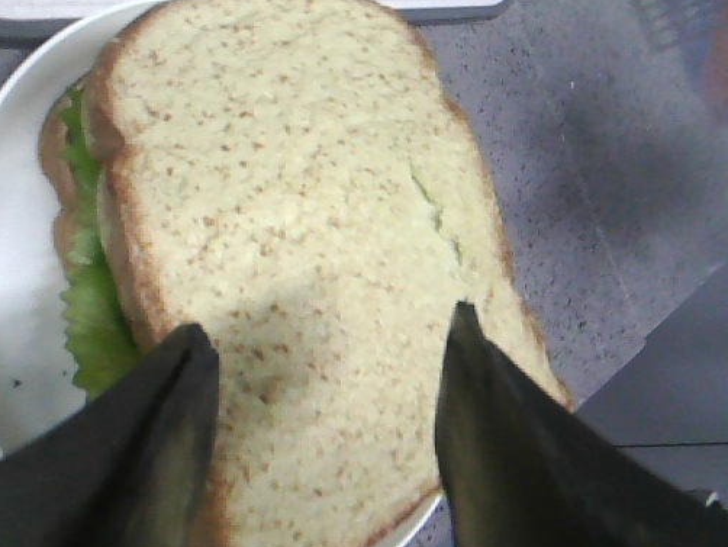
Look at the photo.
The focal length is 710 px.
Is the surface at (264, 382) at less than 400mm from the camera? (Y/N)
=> Y
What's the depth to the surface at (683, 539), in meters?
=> approx. 0.070m
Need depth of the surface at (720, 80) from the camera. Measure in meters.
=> approx. 0.575m
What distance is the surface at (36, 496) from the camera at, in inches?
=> approx. 2.7in
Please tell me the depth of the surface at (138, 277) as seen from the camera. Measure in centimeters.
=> approx. 15.5cm
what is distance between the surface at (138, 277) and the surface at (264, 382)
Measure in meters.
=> approx. 0.037m
